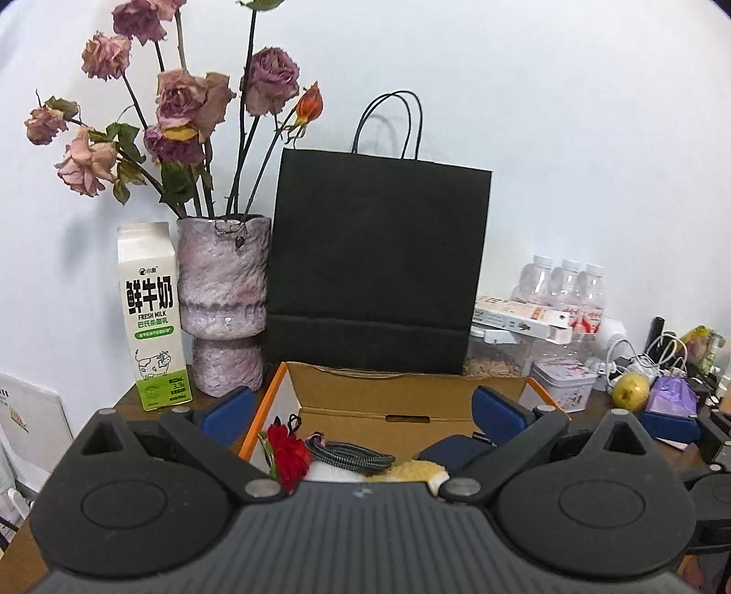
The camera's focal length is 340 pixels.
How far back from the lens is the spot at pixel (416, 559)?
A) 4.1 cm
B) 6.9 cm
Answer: A
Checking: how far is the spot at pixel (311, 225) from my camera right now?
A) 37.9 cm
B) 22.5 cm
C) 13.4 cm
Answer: A
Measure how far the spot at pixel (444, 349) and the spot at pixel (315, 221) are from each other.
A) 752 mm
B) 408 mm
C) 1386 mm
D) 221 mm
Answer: D
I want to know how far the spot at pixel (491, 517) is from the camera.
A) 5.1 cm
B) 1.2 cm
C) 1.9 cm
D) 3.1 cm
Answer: A
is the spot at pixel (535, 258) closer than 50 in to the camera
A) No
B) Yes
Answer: B
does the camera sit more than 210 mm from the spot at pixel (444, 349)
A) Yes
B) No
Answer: A
